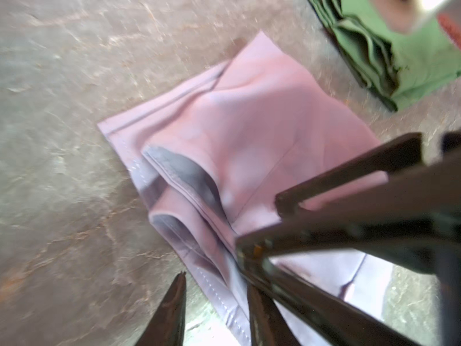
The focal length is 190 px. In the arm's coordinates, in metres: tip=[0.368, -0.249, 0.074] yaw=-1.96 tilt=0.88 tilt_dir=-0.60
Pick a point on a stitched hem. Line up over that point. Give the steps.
Stitched hem: at (222, 294)
Spot straight below the gripper: (198, 272)
Offset right in the picture ≈ 0.018 m
Offset up in the picture ≈ -0.015 m
Picture right, in the arm's axes = (cos(yaw), sin(yaw)) = (cos(-1.96), sin(-1.96)) = (-0.379, -0.925)
Picture up, in the arm's axes = (-sin(yaw), cos(yaw)) = (0.925, -0.379)
Move = offset right * picture right + offset up * picture up = 0.018 * (-0.379, -0.925) + (-0.015) * (0.925, -0.379) = (-0.021, -0.011) m
Target = tip + move = (0.368, -0.249) + (-0.021, -0.011) = (0.347, -0.260) m
Distance to move = sqrt((-0.021)^2 + (-0.011)^2) = 0.024 m
Lined up already (within 0.02 m)? 0.024 >= 0.02, so no
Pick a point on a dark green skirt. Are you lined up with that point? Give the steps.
Dark green skirt: at (409, 59)
Spot straight below the gripper: (198, 272)
Offset right in the picture ≈ 0.274 m
Offset up in the picture ≈ 0.239 m
Picture right, in the arm's axes = (cos(yaw), sin(yaw)) = (cos(-1.96), sin(-1.96)) = (-0.379, -0.925)
Picture up, in the arm's axes = (-sin(yaw), cos(yaw)) = (0.925, -0.379)
Move = offset right * picture right + offset up * picture up = 0.274 * (-0.379, -0.925) + 0.239 * (0.925, -0.379) = (0.117, -0.344) m
Target = tip + move = (0.368, -0.249) + (0.117, -0.344) = (0.485, -0.593) m
Distance to move = sqrt(0.117^2 + (-0.344)^2) = 0.363 m
Lined up (within 0.02 m)? 0.363 >= 0.02, so no
